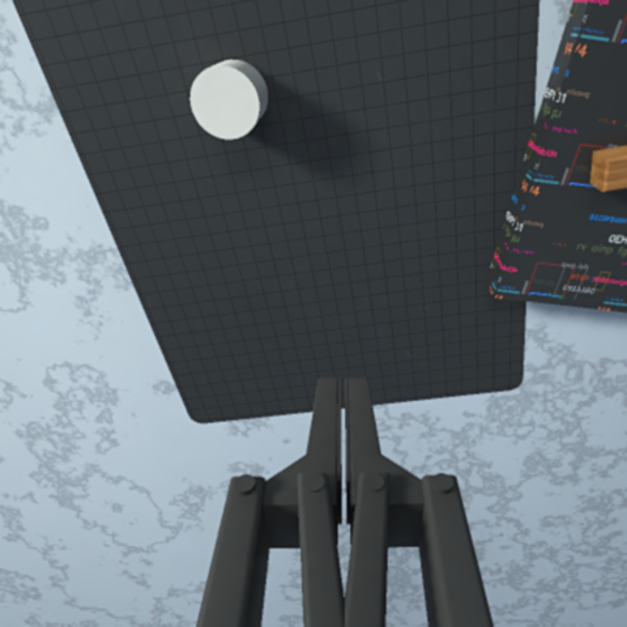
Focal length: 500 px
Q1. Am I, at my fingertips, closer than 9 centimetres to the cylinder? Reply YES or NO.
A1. NO

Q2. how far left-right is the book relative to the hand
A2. About 14.8 centimetres to the right, I think.

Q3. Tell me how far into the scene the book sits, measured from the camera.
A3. I'd say 26.1 centimetres.

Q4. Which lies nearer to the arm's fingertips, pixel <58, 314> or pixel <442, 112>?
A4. The closer one is pixel <442, 112>.

